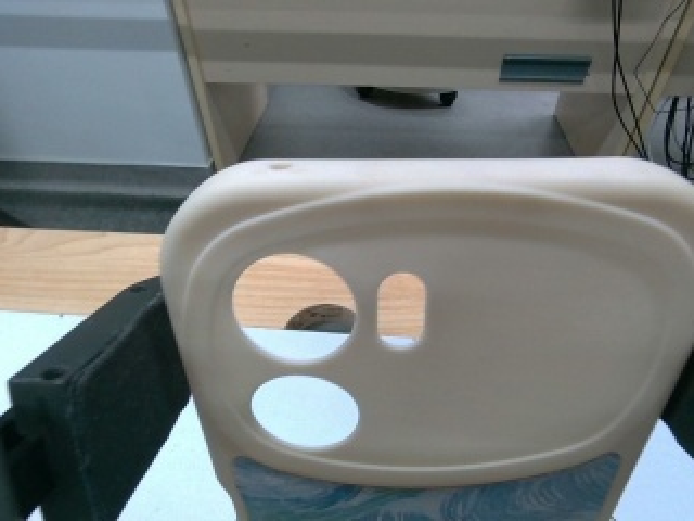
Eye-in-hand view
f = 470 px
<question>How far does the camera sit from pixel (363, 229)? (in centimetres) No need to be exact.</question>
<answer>7 centimetres</answer>
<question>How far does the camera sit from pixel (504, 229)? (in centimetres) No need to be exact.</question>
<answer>6 centimetres</answer>
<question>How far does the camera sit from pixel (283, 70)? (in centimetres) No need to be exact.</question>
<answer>125 centimetres</answer>
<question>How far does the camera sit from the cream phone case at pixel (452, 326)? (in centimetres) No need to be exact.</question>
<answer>7 centimetres</answer>
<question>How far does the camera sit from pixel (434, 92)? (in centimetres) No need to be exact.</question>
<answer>194 centimetres</answer>
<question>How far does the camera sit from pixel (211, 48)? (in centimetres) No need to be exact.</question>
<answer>123 centimetres</answer>
